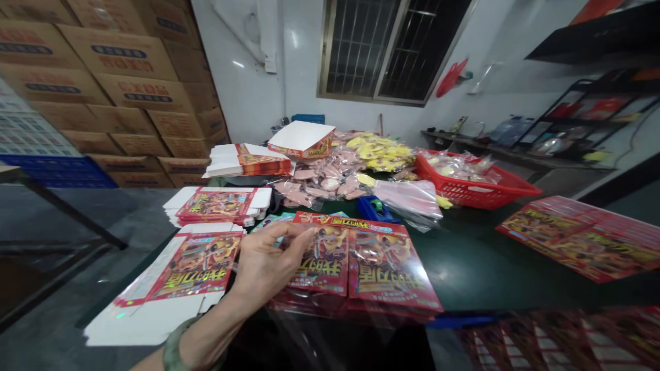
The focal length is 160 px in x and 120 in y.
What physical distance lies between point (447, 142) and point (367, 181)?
2.17 metres

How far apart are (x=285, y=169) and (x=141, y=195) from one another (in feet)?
7.34

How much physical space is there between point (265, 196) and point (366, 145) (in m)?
0.68

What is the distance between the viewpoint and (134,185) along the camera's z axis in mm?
1955

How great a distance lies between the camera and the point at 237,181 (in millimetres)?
630

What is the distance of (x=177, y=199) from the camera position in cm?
41.5

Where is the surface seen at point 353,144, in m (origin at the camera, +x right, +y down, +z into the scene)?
(0.167, -0.334, 0.973)

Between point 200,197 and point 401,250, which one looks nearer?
point 401,250

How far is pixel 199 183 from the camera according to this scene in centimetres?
170.1

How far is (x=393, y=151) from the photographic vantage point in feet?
2.90

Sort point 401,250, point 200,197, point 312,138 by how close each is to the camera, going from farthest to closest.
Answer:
point 312,138, point 200,197, point 401,250

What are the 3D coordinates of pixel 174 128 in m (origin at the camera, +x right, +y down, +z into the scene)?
(-1.190, -0.603, 1.287)

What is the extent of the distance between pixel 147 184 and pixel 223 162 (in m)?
2.18

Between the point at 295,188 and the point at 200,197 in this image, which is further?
the point at 295,188

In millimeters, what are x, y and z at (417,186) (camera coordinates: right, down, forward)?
(368, 1, 651)

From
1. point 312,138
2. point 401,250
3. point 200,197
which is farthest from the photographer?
point 312,138

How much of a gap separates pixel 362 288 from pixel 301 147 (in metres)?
0.53

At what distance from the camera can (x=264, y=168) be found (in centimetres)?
54.1

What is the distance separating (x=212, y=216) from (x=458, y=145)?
2359 millimetres

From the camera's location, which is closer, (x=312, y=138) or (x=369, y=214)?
(x=369, y=214)

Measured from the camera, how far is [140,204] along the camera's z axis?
5.287ft

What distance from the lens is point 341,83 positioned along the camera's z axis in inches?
78.98

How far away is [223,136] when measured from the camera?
5.748ft
